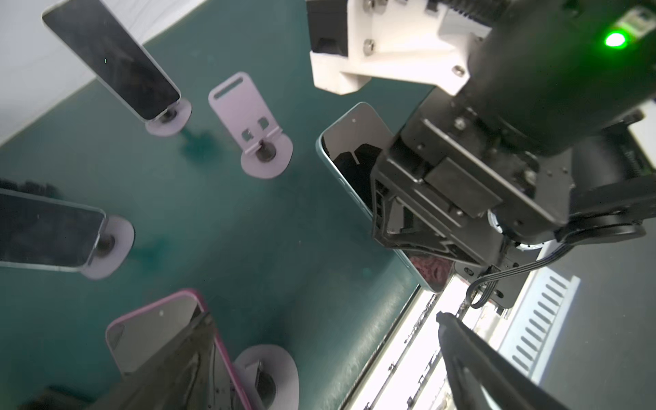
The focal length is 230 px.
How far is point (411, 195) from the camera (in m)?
0.110
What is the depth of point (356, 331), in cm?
26.7
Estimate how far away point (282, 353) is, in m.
0.266
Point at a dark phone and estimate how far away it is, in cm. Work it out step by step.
Pixel: (83, 23)
Opposite edges: (95, 72), (130, 37)
Size in pixels = √((130 − 95)² + (72 − 37)²) = 49 px
True size ≈ 6.5 cm
Distance from the camera = focal length × true size / size in pixels = 230 × 6.5 / 49 = 30.5 cm
